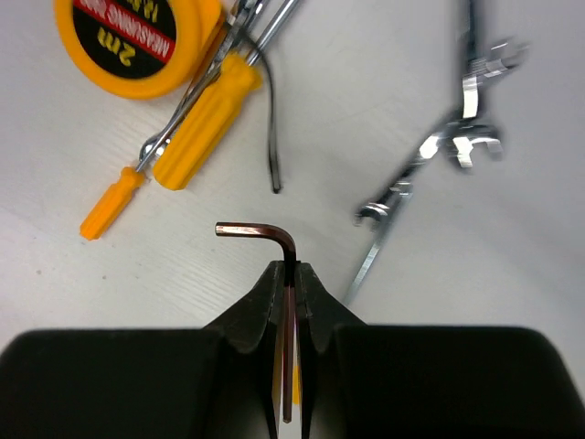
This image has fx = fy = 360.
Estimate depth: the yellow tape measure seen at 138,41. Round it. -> 0.14 m.
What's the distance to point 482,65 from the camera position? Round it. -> 0.16 m.
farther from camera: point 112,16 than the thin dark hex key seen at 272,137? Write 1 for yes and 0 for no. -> 0
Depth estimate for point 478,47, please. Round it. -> 0.15 m.
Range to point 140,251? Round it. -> 0.21 m.
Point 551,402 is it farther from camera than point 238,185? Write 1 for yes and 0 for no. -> 0
